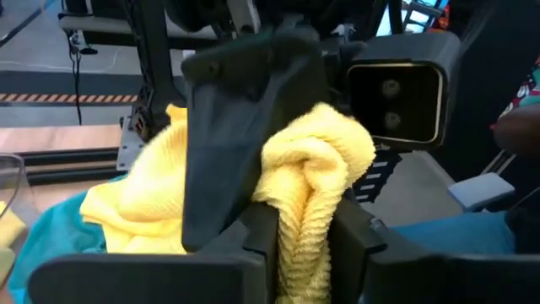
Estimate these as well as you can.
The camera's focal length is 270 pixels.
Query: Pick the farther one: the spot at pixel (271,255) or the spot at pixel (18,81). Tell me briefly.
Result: The spot at pixel (18,81) is more distant.
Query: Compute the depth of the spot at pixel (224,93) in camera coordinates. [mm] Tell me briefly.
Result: Depth: 113 millimeters.
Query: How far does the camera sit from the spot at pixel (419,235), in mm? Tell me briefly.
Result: It's roughly 809 millimeters from the lens.
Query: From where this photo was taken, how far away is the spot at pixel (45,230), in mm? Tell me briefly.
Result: About 393 millimeters.
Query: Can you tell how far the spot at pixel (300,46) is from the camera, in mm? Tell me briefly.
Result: Its depth is about 99 millimeters.
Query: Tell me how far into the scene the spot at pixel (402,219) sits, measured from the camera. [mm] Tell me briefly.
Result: Its depth is about 1591 millimeters.
